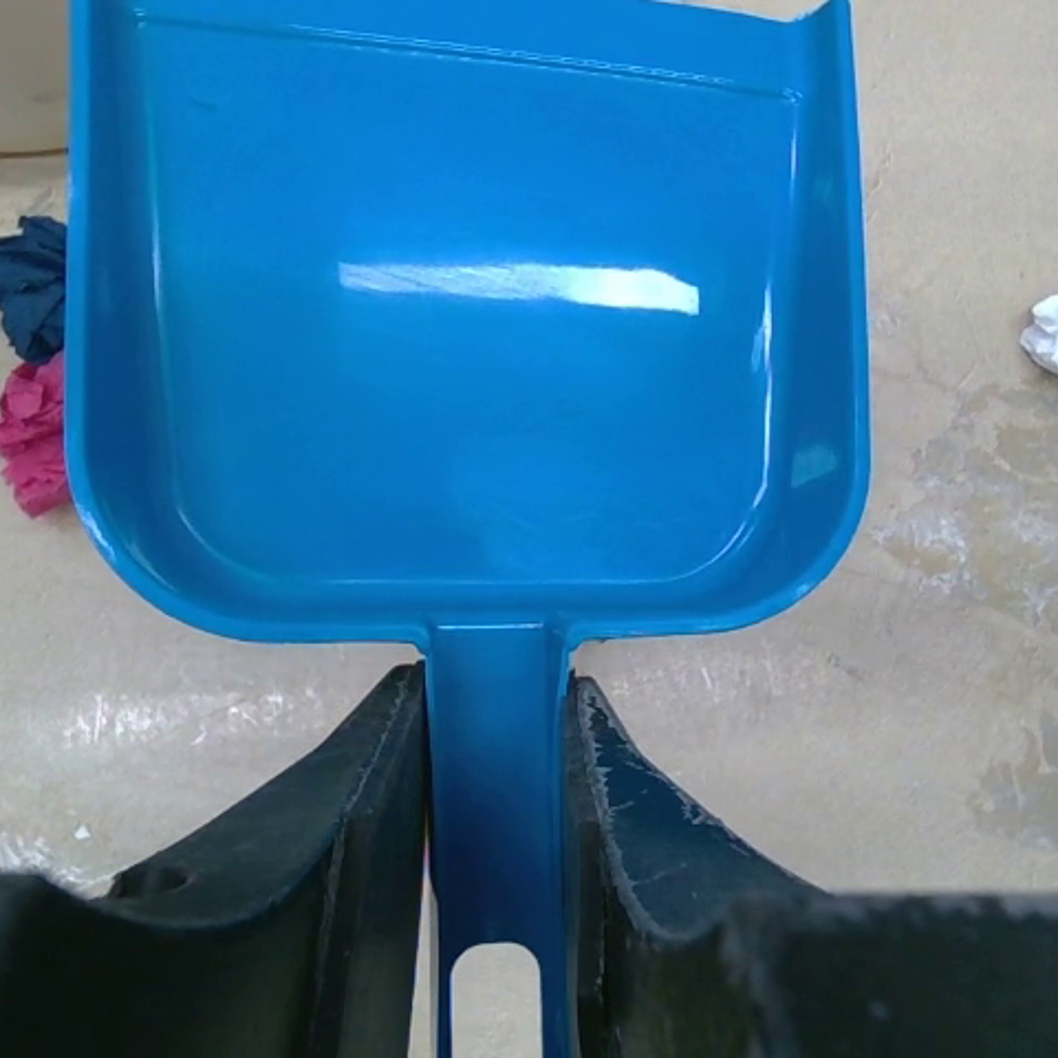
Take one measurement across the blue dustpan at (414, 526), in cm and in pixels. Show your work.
Real size ≈ 10.7 cm
Endpoints: (89, 526), (854, 526)
Apparent size = 854 - 89 = 765 px
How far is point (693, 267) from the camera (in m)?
0.16
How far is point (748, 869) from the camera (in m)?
0.07
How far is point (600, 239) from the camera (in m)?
0.16
